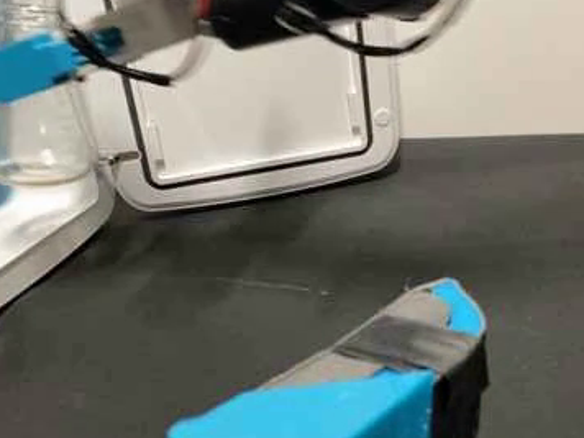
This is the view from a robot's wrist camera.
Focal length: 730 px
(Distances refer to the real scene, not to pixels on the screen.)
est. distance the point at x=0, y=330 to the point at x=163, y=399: 17 cm
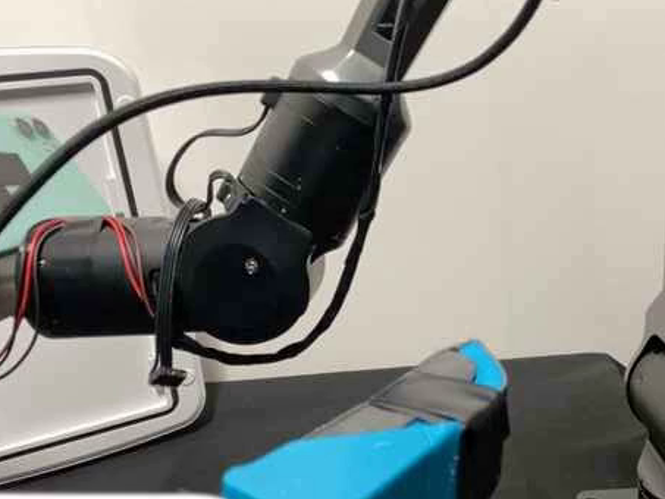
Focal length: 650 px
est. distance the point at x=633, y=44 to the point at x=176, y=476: 63 cm
